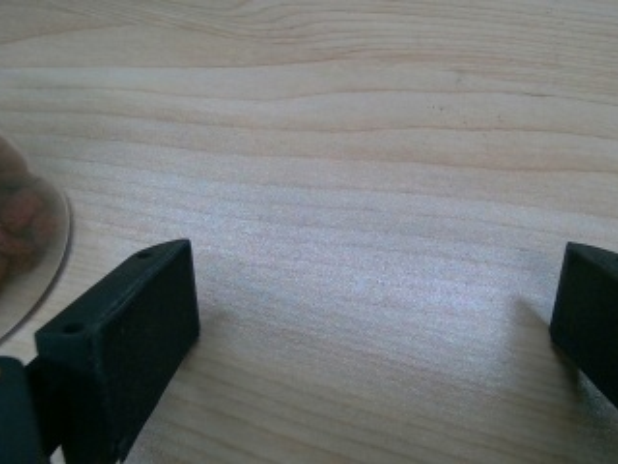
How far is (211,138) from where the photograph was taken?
0.130 metres

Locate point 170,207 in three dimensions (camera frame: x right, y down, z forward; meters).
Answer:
(-0.038, -0.007, 0.120)

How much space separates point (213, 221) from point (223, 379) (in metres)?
0.042

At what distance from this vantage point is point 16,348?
105 millimetres

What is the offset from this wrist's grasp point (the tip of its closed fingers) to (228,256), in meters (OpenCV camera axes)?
(-0.037, -0.002, 0.000)

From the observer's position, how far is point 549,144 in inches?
4.83

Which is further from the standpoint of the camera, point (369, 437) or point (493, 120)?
point (493, 120)

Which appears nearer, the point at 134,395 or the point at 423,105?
the point at 134,395

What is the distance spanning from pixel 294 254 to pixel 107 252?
0.163ft

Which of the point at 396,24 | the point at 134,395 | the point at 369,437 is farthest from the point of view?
the point at 396,24

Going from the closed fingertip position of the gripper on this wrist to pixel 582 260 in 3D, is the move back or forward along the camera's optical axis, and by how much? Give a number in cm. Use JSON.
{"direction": "back", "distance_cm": 3.5}

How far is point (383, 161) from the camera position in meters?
0.123

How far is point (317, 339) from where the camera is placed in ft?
0.330

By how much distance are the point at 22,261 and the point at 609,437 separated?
13.9 centimetres

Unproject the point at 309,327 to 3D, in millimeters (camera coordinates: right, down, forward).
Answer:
(0, 23, 102)

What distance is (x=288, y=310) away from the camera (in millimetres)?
104

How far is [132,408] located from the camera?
0.067 meters

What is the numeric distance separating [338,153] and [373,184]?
15mm

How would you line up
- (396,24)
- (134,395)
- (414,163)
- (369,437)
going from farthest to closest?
(396,24) > (414,163) > (369,437) > (134,395)

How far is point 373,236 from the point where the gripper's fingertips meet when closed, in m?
0.007

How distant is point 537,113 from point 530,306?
6.5 cm

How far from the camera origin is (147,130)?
13.3 centimetres

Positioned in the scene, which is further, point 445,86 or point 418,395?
point 445,86

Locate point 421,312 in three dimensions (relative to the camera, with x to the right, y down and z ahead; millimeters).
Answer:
(28, 20, 102)

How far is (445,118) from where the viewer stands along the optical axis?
0.424 ft

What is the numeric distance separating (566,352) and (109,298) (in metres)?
0.090

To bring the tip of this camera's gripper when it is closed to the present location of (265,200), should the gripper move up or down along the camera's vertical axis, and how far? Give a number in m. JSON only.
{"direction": "up", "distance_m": 0.017}
